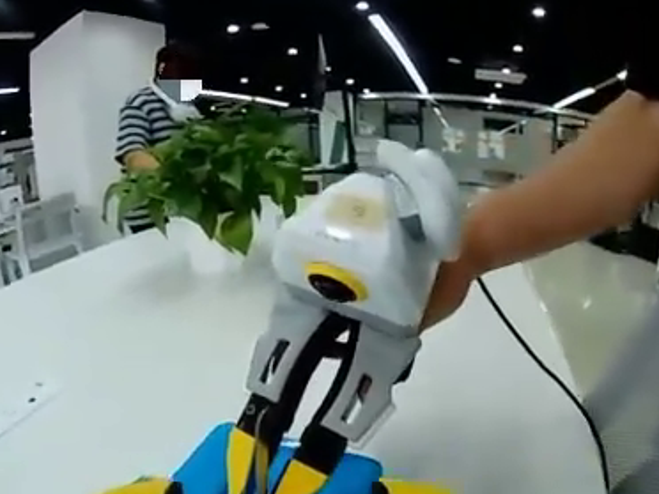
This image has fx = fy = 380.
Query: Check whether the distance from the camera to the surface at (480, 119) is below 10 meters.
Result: Yep
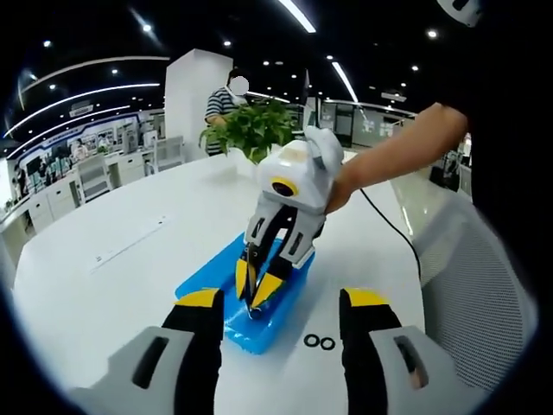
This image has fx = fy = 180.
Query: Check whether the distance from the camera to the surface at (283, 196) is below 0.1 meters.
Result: Nope
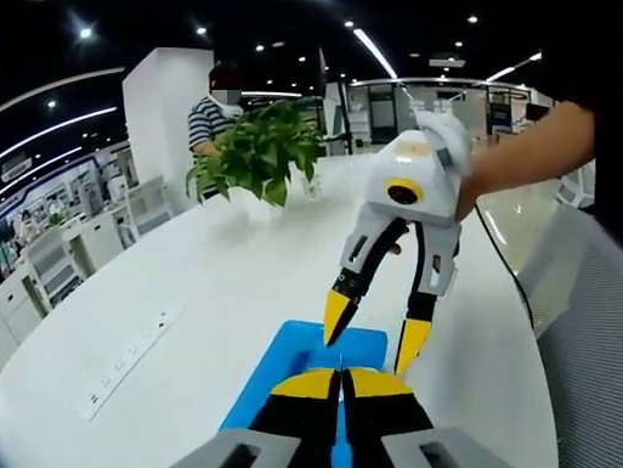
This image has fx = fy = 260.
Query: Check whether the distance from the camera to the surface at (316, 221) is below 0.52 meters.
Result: Nope
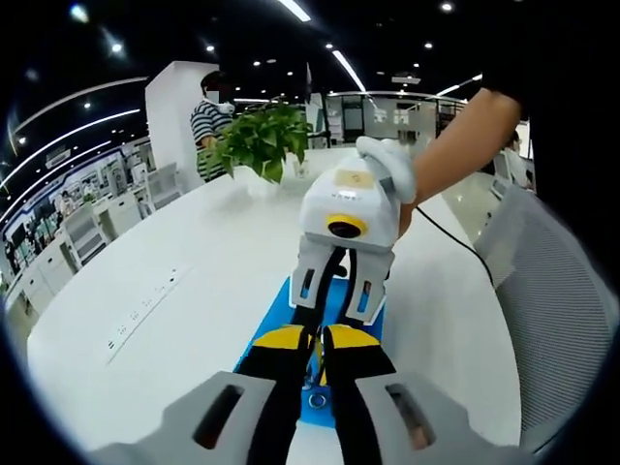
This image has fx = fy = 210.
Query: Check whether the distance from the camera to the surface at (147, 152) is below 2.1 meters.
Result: Nope
